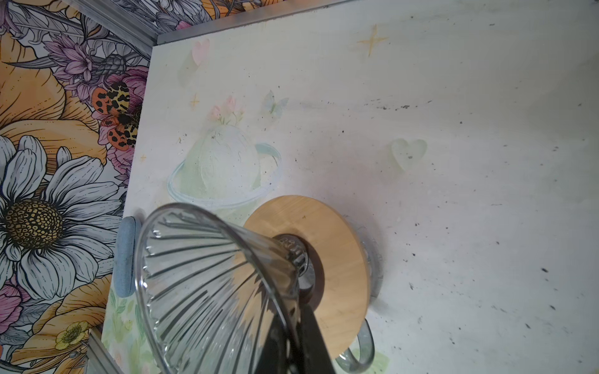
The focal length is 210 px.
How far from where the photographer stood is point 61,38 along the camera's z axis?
1.395ft

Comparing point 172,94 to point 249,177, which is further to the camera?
point 172,94

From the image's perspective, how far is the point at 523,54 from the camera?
0.188 m

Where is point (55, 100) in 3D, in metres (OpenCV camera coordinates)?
(-0.492, -0.191, 0.433)

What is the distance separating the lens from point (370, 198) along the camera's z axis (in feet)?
0.794

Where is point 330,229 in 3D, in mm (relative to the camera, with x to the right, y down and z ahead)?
(27, 22, 151)

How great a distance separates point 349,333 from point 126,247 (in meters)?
0.491

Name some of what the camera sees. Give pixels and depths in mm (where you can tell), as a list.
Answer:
- wooden collar (331, 246): 150 mm
- ribbed glass dripper (207, 275)

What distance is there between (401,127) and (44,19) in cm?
66.8

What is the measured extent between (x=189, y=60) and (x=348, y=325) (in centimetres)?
51.2

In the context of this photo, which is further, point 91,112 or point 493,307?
point 91,112

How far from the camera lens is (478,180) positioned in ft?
0.645

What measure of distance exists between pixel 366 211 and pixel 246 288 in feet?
0.515

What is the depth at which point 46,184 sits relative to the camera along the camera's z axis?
446 millimetres

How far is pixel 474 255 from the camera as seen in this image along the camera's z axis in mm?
195

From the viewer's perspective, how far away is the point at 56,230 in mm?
471

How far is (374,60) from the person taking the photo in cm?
25.0

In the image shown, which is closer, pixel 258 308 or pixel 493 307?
pixel 258 308
